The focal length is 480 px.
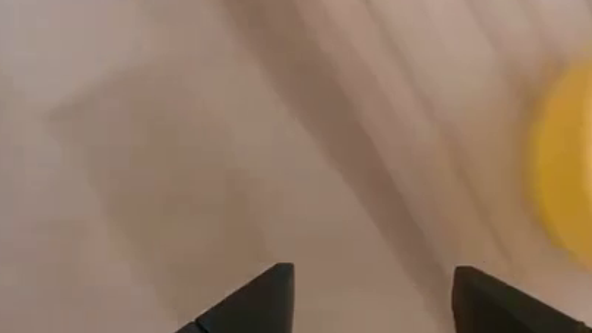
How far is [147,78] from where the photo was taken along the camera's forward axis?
16.6cm

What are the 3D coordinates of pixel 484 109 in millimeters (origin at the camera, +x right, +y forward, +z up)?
(76, 190, 23)

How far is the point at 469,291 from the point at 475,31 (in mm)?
134

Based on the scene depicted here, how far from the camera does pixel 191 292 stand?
6.46 inches

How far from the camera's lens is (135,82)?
6.52 inches

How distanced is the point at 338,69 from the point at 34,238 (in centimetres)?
11.6

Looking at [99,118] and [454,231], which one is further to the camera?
[454,231]

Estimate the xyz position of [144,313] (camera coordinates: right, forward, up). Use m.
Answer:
(-0.050, 0.161, -0.049)

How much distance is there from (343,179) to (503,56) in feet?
0.282

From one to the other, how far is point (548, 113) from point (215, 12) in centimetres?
13.4

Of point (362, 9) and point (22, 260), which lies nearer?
point (22, 260)

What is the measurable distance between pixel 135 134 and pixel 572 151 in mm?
152

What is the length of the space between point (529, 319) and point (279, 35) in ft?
0.435

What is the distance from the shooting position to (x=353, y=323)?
174mm

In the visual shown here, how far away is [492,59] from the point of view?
7.57 inches

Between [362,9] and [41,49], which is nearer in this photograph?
[41,49]

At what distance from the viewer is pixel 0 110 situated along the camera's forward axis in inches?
6.20

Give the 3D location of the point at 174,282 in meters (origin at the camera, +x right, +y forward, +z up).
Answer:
(-0.041, 0.163, -0.039)

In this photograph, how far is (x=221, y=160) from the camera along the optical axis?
0.554 feet

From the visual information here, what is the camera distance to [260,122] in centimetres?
17.3

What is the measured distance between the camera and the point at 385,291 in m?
0.177
